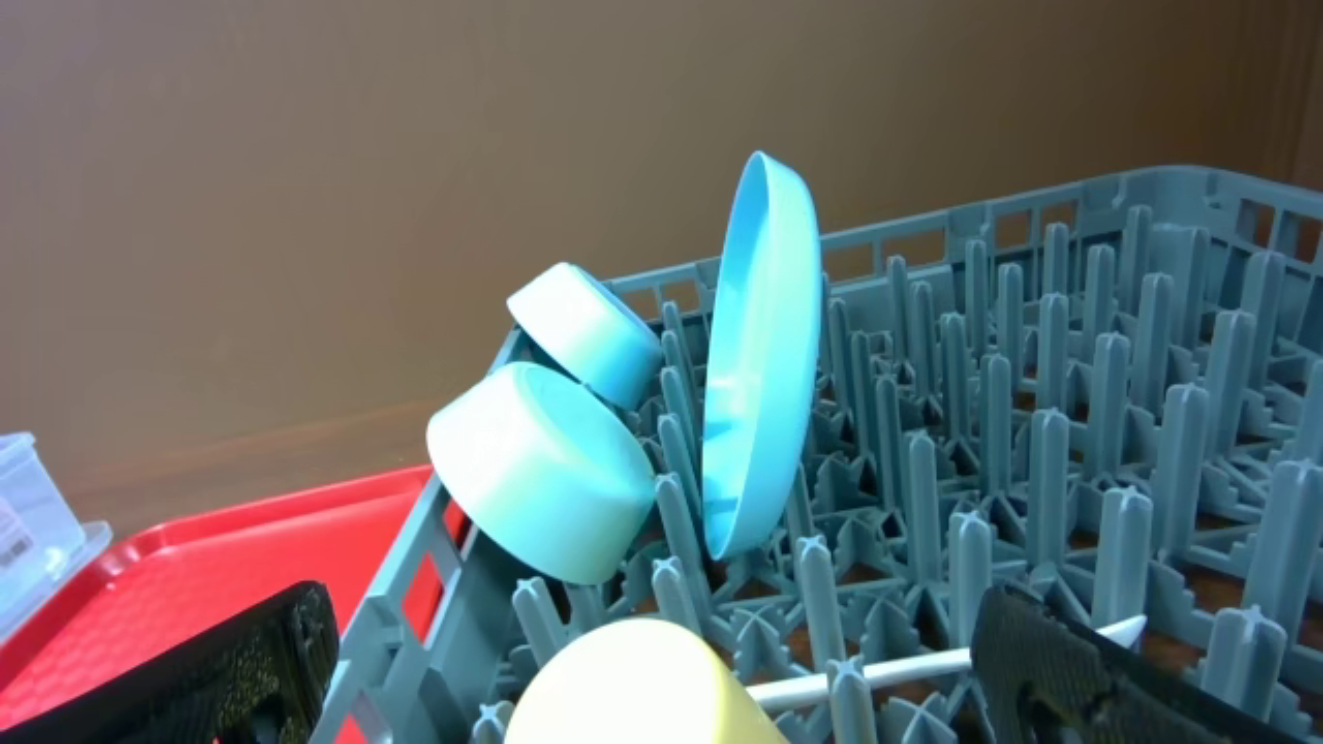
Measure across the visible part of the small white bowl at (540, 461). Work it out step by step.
Actual size ≈ 10.3 cm
Opposite edges: (468, 392), (626, 550)
Size in pixels = √((626 − 468)² + (550 − 392)²) = 223 px
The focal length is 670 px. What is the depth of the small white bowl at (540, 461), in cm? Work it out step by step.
Distance from the camera = focal length × actual size / size in pixels = 670 × 10.3 / 223 = 30.9 cm
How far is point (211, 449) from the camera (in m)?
0.67
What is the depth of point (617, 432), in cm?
34.7
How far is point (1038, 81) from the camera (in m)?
0.54
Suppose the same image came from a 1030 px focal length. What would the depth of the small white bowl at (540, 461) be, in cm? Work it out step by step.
Distance from the camera = focal length × actual size / size in pixels = 1030 × 10.3 / 223 = 47.6 cm
